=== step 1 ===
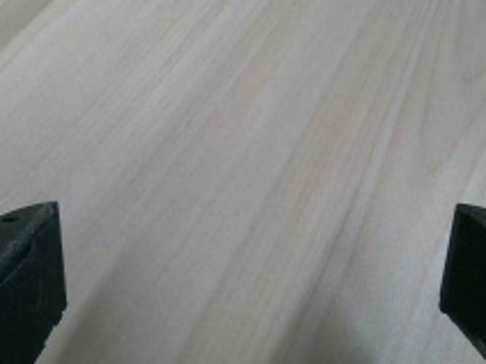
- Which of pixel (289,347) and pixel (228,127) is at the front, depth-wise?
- pixel (289,347)
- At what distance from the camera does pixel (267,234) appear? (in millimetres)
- 130 millimetres
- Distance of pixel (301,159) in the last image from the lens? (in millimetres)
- 143 millimetres
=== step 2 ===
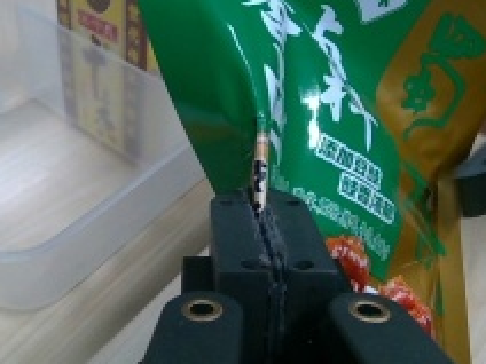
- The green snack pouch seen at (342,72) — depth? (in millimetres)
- 150 millimetres
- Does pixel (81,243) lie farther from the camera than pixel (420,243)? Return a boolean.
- true
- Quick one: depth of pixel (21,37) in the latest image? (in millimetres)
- 282 millimetres
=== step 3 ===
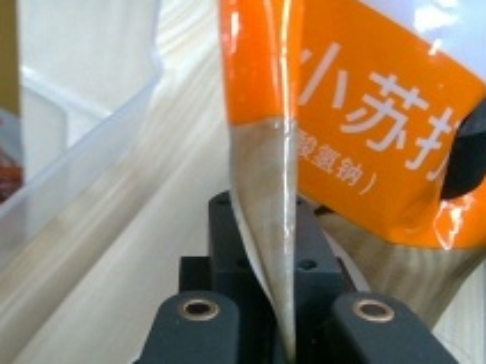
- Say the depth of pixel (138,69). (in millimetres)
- 278 millimetres
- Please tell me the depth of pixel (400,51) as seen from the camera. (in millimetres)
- 121 millimetres
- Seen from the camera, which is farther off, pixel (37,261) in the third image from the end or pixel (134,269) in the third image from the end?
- pixel (134,269) in the third image from the end
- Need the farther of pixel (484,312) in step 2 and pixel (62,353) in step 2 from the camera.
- pixel (484,312) in step 2
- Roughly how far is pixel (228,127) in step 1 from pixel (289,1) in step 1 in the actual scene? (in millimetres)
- 56 millimetres
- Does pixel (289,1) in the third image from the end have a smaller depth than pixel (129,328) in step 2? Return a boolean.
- true
